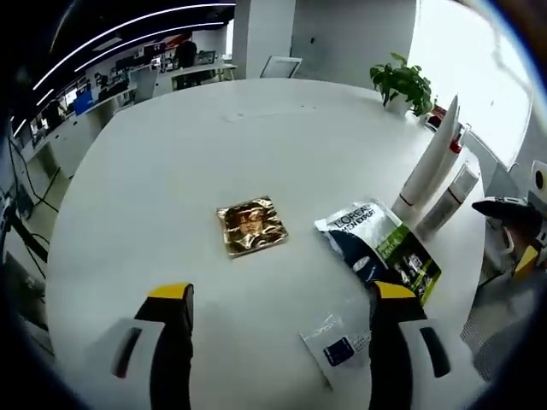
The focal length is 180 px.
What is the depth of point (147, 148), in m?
0.293
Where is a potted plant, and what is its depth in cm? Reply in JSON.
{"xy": [405, 90], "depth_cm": 56.3}
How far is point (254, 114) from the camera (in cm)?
41.0
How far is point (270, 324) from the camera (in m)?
0.128
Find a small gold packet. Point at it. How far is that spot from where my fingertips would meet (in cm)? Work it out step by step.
Where the fingertips would meet: at (273, 274), depth ≈ 12.4 cm
Small gold packet: at (253, 226), depth ≈ 19.2 cm
Forward = object depth - fingertip depth = 19.2 - 12.4 = 6.8 cm
Right of the fingertips ≈ -2.3 cm
Down from the fingertips ≈ -2.7 cm
Distance = √(forward² + right² + down²) = √(6.8² + (-2.3)² + (-2.7)²) = 7.7 cm
